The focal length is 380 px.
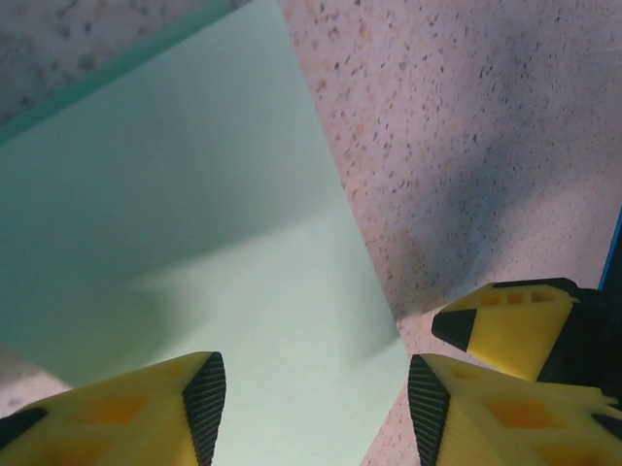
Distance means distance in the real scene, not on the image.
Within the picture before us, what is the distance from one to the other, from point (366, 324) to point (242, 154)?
105 millimetres

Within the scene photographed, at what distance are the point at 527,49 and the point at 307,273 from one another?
0.597 feet

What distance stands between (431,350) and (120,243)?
0.645 ft

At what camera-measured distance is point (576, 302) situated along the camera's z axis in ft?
0.572

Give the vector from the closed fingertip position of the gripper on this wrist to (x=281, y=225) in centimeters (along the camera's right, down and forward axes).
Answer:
(-1.2, -3.7, 3.8)

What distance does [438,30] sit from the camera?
0.517ft

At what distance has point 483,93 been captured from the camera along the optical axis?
0.193 meters

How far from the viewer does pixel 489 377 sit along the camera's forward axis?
0.242ft

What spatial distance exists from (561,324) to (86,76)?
209mm

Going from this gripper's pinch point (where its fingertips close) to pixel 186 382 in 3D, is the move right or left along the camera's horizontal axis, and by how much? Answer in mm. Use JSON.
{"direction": "left", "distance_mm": 25}

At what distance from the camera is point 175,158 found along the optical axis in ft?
0.335

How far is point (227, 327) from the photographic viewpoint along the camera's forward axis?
0.420 feet

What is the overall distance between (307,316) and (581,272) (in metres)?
0.410

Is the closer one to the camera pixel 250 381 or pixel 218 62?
pixel 218 62

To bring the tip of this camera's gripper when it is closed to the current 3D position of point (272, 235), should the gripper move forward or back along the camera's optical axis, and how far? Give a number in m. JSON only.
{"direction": "forward", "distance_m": 0.037}

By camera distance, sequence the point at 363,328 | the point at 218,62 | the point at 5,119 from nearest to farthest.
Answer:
1. the point at 5,119
2. the point at 218,62
3. the point at 363,328

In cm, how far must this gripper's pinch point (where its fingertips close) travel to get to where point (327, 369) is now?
8.2

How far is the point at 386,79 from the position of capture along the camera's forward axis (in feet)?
0.477

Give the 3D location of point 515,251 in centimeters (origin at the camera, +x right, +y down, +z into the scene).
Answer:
(15.2, 1.4, 27.9)

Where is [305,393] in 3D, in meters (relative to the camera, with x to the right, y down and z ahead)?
(-0.002, 0.070, 0.165)

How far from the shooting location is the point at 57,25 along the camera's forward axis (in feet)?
0.259

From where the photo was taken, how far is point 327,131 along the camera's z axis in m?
0.134

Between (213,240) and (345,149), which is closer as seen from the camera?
(213,240)

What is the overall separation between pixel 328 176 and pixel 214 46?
0.059 m

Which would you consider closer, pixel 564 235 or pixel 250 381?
pixel 250 381

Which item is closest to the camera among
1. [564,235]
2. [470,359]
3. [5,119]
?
[5,119]

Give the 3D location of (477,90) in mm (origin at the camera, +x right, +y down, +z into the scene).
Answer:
(84, -71, 189)
